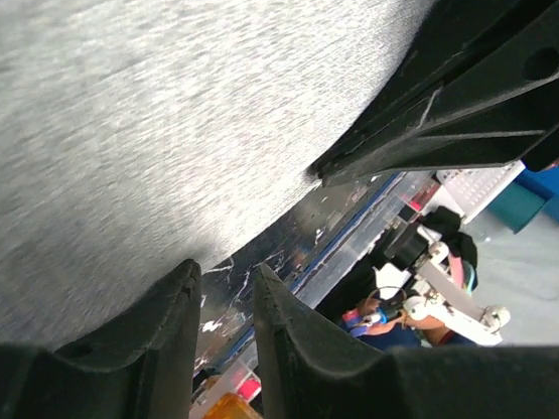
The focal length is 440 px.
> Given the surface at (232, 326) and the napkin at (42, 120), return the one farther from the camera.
the surface at (232, 326)
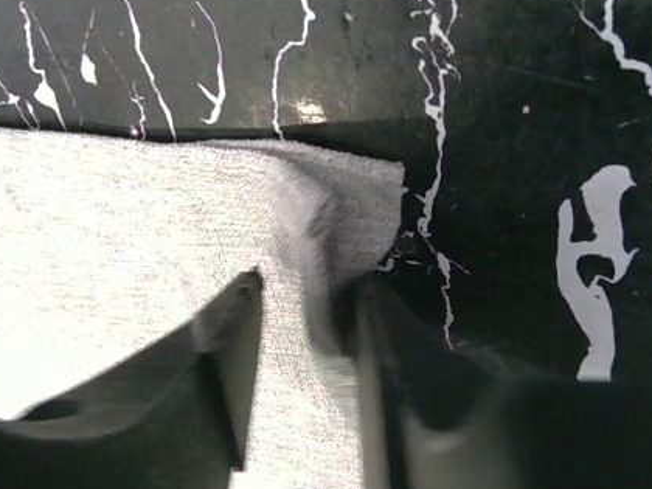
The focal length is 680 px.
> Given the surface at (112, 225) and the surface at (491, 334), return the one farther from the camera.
the surface at (112, 225)
